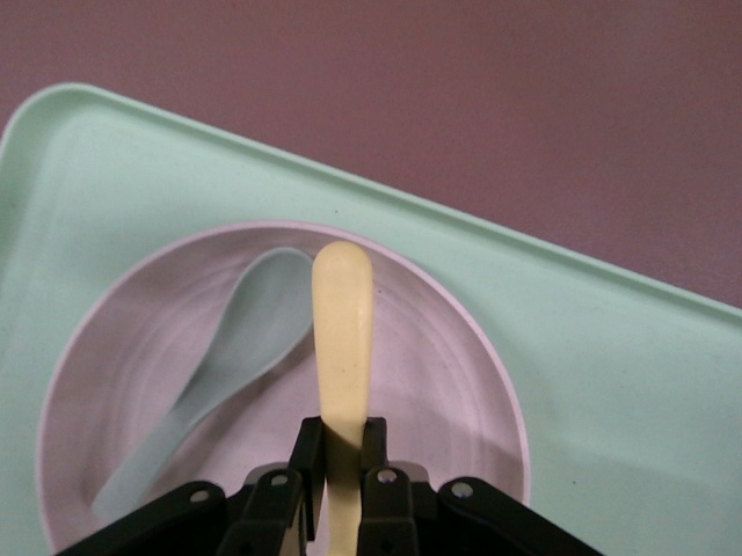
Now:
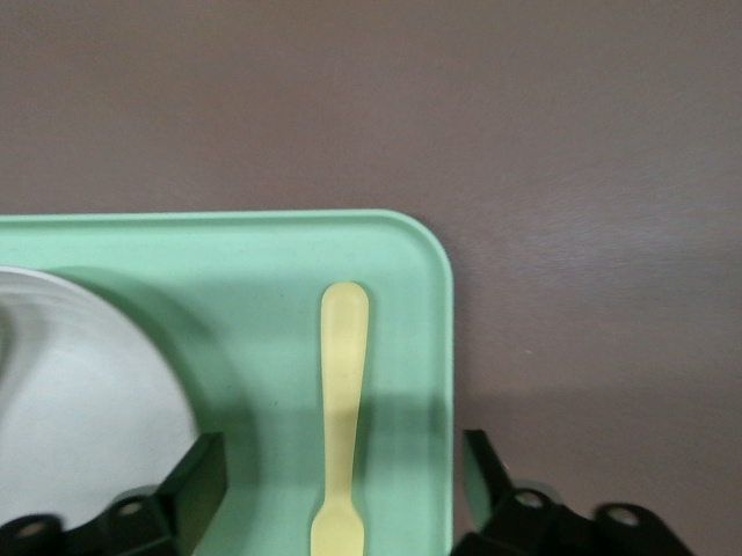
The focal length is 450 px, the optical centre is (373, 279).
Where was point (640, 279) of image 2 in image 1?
out of view
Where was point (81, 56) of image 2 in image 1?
[486, 30]
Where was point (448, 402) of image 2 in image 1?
out of view
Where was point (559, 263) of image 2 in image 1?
out of view
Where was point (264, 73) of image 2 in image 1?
[688, 126]
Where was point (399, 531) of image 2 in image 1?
out of view
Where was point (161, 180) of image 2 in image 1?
[531, 197]
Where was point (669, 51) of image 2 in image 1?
out of view
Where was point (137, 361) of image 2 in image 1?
[442, 386]
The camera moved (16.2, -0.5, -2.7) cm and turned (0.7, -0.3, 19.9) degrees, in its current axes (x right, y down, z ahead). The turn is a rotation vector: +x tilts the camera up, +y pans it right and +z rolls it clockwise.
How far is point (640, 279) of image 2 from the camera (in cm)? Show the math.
Match in image 1: out of view, so can't triangulate
Estimated depth ≈ 20.8 cm
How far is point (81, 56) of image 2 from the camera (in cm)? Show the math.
Match in image 1: (486, 30)
Lens distortion: small
With the camera's turn undone = (486, 30) rotated by (-0.7, 0.3, -19.9) degrees = (398, 13)
Shift in x = 398 - 81 = 317 px
Pixels from centre = 398 - 373 = 25 px
Depth = (focal length · move right - pixels from centre · move ahead) / shift = (450 · 16.2 - 25 · (-2.7)) / 317 = (7290 - (-67.5)) / 317 = 7357.5 / 317 = 23.2 cm
